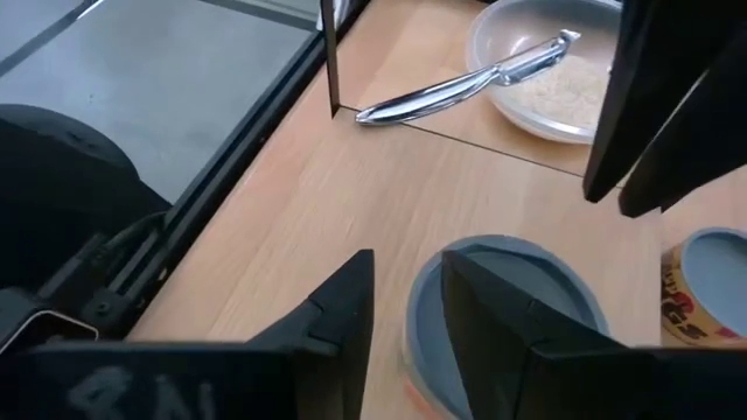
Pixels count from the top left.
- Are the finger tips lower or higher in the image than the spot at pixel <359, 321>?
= higher
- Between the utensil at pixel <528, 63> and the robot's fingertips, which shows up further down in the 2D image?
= the robot's fingertips
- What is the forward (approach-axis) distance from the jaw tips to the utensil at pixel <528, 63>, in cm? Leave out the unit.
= 17.8
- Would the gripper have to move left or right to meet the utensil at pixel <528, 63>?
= right
